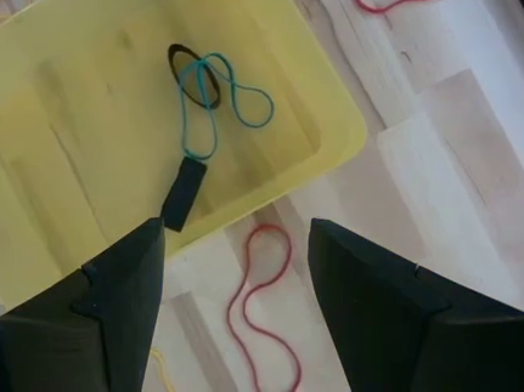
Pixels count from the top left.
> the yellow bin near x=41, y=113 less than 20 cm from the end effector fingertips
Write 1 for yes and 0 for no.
0
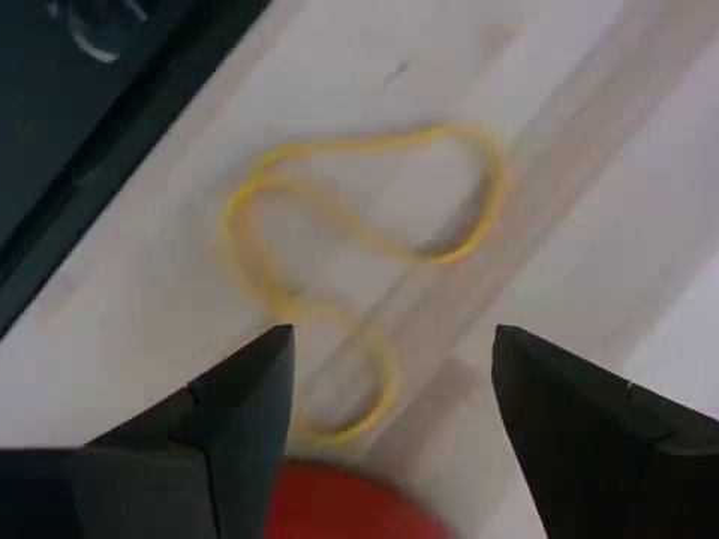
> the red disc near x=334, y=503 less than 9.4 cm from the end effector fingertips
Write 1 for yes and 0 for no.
1
